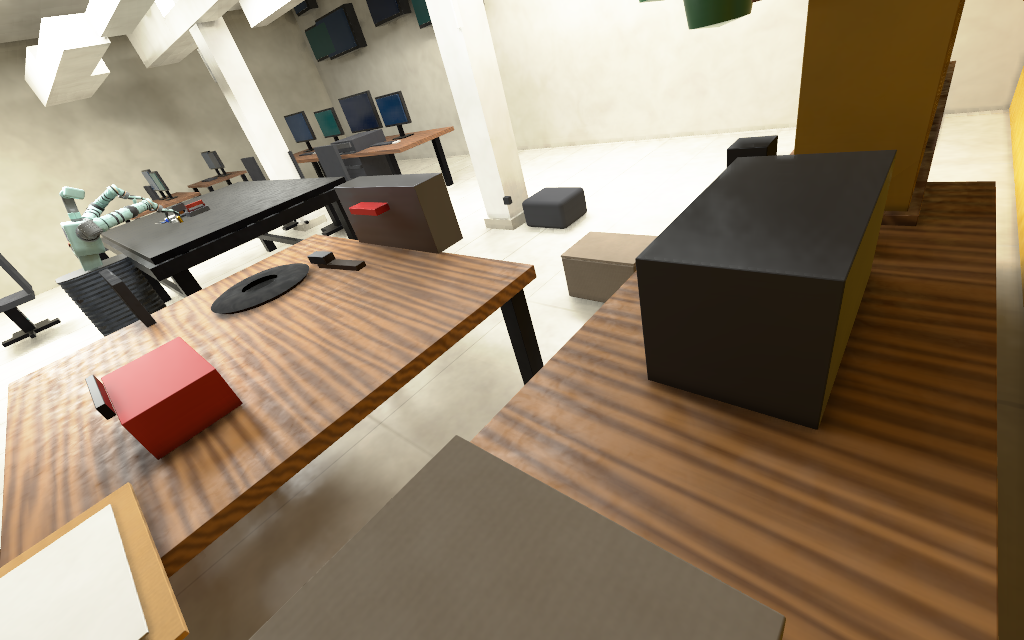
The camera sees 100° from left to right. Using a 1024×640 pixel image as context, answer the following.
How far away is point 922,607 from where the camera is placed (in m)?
0.415

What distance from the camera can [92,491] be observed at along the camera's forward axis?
1046mm

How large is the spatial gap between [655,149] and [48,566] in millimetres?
5514

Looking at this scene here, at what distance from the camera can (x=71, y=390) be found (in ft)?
5.150

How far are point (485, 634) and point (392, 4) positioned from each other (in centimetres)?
826.6

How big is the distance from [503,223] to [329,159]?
2476mm

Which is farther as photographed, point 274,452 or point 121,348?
point 121,348

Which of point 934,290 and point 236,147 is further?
point 236,147

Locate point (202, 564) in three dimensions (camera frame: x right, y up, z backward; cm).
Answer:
(-124.0, -97.9, -172.3)

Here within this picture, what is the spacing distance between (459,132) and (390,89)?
1.779m

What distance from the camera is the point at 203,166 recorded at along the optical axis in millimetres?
8034

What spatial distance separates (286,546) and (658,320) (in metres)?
1.761

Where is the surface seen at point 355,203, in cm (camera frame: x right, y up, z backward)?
(-73.4, 54.7, -201.9)

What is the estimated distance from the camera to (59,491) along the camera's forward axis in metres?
1.079

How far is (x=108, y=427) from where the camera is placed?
1.282 meters

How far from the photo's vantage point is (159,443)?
107.9 centimetres

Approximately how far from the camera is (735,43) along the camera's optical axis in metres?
4.390

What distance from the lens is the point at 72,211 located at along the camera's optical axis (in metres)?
3.046

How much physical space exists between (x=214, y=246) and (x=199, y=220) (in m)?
0.811

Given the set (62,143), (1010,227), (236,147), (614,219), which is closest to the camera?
(1010,227)

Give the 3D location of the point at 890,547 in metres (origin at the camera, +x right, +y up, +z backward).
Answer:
(0.406, -0.244, -0.462)

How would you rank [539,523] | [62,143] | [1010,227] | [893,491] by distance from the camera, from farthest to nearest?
[62,143], [1010,227], [893,491], [539,523]

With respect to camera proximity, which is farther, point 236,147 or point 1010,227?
point 236,147
